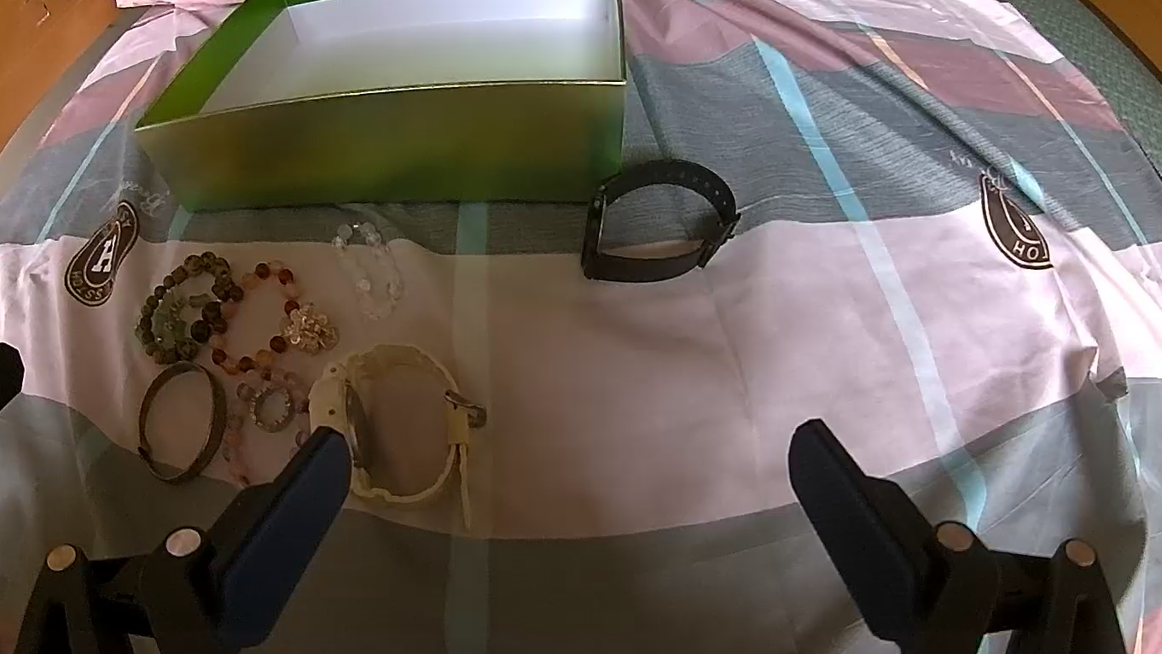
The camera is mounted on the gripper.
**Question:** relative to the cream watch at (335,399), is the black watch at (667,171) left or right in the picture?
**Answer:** right

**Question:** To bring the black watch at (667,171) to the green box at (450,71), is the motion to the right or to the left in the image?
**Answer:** left

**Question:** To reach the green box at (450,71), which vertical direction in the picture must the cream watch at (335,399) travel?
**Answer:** up

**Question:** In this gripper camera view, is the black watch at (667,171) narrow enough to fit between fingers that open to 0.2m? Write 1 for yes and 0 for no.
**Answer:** 1

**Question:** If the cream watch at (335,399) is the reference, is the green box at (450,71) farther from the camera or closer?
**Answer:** farther

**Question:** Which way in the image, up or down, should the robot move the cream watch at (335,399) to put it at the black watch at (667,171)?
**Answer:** up

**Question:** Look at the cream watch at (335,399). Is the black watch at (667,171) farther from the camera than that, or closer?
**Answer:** farther

